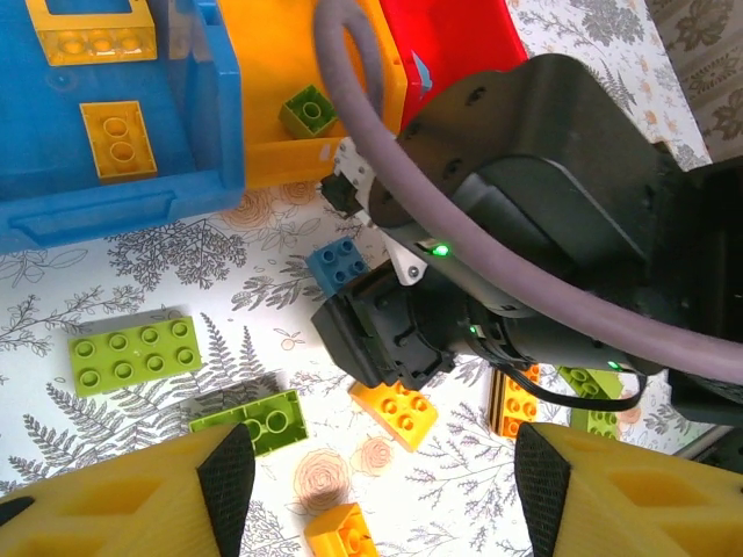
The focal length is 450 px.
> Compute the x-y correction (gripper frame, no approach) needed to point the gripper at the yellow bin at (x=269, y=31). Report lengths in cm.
To center the yellow bin at (x=269, y=31) on the tool axis, the gripper moves 8.6 centimetres to the left and 9.3 centimetres up.
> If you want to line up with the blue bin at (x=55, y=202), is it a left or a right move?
With the gripper as reference, the blue bin at (x=55, y=202) sits to the left.
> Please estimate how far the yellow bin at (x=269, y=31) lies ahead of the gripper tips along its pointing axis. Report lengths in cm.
Moving straight along its axis, the tool tip reaches the level of the yellow bin at (x=269, y=31) after 33.5 centimetres.
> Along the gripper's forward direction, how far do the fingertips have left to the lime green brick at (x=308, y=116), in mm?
To be level with the lime green brick at (x=308, y=116), the gripper must still advance 274 millimetres.
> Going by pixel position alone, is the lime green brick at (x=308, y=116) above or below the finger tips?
The lime green brick at (x=308, y=116) appears above the finger tips in the photo.
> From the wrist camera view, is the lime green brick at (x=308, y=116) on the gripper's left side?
yes
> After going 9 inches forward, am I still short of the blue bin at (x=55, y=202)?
no
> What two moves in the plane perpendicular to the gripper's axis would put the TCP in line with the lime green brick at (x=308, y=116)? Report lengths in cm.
To line the gripper up with the lime green brick at (x=308, y=116) in its own frame, it should move 5.1 centimetres to the left and 3.5 centimetres up.
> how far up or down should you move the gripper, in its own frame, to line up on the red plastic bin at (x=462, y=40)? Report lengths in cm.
The up/down move of the end effector in its own frame that lines it up with the red plastic bin at (x=462, y=40) is 8.9 centimetres up.
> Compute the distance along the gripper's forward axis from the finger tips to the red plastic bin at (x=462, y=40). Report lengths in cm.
The approach-axis offset between the TCP and the red plastic bin at (x=462, y=40) is 38.0 centimetres.
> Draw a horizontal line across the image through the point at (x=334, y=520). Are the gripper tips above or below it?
In the image, the gripper tips are above the point at (x=334, y=520).
